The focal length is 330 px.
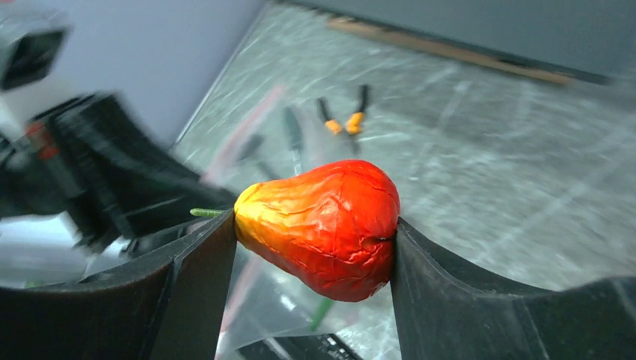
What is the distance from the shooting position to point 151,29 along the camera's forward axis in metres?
0.655

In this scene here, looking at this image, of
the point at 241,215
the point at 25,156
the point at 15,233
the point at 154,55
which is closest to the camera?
the point at 241,215

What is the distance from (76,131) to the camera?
7.70 inches

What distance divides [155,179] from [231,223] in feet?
0.395

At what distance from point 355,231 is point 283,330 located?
17.66 inches

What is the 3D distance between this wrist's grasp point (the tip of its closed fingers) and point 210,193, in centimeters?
12.0

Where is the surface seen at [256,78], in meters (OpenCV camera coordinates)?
(-0.145, -0.217, 0.705)

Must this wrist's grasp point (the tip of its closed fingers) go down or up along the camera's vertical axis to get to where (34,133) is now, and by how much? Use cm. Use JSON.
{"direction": "up", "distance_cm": 4.4}

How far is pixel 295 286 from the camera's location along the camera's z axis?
0.518 metres

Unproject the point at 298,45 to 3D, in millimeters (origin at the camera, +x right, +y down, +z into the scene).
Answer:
(-52, -280, 682)

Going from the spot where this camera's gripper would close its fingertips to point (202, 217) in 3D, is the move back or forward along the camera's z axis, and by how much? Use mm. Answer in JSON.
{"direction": "forward", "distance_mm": 93}

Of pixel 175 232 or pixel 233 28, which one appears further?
pixel 233 28

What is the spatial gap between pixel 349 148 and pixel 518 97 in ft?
0.853

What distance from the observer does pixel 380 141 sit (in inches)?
20.97

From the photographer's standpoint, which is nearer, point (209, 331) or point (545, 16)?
point (209, 331)

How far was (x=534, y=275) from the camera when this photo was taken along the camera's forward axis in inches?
15.34

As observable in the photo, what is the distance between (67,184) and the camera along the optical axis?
199mm

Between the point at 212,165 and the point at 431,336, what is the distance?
657 millimetres

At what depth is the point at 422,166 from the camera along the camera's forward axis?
490 millimetres

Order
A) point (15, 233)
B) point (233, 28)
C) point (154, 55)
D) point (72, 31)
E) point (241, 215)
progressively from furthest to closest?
1. point (233, 28)
2. point (154, 55)
3. point (72, 31)
4. point (15, 233)
5. point (241, 215)

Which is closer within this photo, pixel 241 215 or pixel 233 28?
pixel 241 215

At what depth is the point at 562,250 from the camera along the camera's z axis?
386 mm

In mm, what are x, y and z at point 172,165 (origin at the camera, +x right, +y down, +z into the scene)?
(-111, -10, 238)

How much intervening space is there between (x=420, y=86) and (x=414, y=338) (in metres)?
0.496

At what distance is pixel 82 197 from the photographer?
21.1cm

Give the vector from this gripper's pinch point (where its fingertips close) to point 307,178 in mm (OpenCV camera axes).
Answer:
(-1, -19, -14)

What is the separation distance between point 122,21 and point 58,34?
521 mm
